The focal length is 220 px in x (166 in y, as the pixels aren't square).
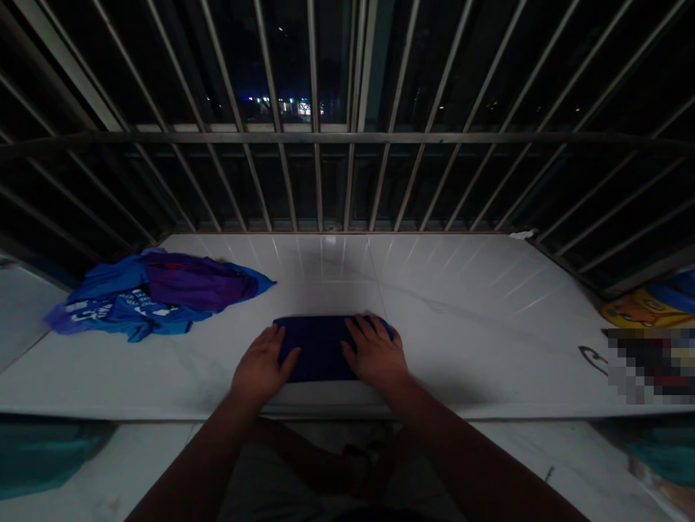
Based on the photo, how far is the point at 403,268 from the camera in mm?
1072

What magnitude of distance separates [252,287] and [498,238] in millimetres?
970

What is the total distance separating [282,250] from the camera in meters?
1.000

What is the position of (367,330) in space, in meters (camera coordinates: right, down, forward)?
(0.041, 0.203, 0.512)

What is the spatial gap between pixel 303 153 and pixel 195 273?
1.972 ft

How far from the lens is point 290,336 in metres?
0.525

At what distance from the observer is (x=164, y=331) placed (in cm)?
52.7

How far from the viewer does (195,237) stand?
0.932 metres

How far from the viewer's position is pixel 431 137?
0.610m

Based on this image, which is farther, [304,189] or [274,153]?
[304,189]

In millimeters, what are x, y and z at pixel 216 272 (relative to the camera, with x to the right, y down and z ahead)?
(-367, 42, 606)

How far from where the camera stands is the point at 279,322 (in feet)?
1.823

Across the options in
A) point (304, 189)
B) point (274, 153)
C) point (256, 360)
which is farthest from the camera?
point (304, 189)

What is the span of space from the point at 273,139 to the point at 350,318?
2.141 ft

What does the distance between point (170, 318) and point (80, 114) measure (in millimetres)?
693

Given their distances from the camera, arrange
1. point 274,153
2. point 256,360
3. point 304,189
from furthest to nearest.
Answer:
point 304,189 → point 274,153 → point 256,360

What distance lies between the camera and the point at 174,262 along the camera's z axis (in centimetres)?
57.5

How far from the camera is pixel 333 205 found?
35.38 inches

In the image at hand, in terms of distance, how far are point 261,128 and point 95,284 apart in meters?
0.695

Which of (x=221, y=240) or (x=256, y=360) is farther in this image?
(x=221, y=240)

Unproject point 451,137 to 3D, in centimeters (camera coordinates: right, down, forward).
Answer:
(28.2, -44.7, 61.6)

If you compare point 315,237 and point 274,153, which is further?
point 315,237

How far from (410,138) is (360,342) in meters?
0.691
